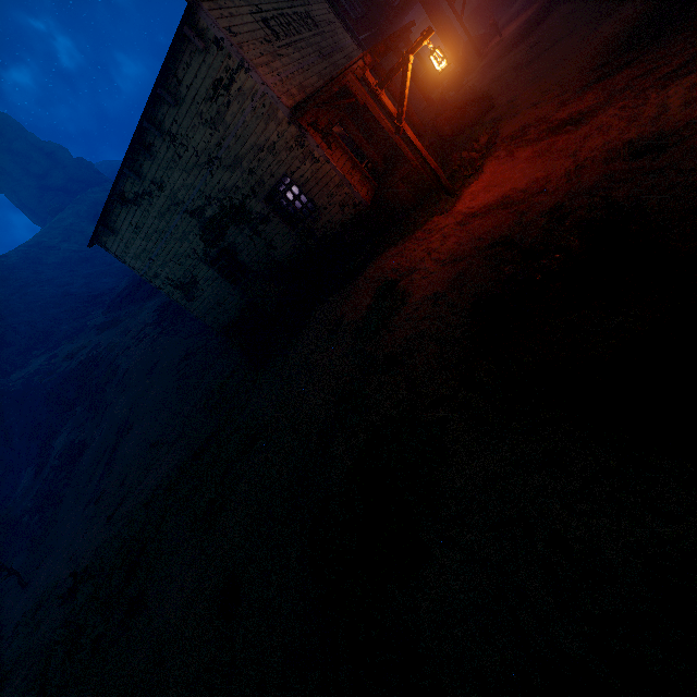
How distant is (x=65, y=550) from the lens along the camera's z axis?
47.6 ft

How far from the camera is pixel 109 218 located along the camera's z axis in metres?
13.4

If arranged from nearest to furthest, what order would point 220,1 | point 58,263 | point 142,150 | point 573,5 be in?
1. point 220,1
2. point 142,150
3. point 573,5
4. point 58,263

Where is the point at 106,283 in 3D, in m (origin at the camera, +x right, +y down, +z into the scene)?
(-33.01, -8.83, 47.47)

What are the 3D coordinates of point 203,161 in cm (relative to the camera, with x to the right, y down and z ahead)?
(-453, -582, 1087)

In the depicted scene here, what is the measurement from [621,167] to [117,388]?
94.5 ft

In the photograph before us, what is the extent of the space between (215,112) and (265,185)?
2.21 m

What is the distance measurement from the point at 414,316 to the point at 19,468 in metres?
38.0

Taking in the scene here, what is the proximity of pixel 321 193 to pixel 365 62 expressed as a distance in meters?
3.41

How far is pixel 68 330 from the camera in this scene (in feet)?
124

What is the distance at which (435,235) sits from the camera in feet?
26.8

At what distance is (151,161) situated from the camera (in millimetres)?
11266

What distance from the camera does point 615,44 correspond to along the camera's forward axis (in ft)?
25.5

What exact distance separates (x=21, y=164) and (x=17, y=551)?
3487 inches

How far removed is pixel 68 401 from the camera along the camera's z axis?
28.4m

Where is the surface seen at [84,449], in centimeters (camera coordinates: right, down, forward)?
(-1828, 697, 2412)

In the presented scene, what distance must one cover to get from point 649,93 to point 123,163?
13526 mm

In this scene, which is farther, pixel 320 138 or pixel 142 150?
pixel 142 150

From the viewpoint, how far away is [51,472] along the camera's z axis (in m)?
24.4

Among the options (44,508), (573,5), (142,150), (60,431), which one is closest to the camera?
(142,150)

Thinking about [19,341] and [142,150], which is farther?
[19,341]

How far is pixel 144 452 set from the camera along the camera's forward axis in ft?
51.4

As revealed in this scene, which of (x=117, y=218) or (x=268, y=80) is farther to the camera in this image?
(x=117, y=218)
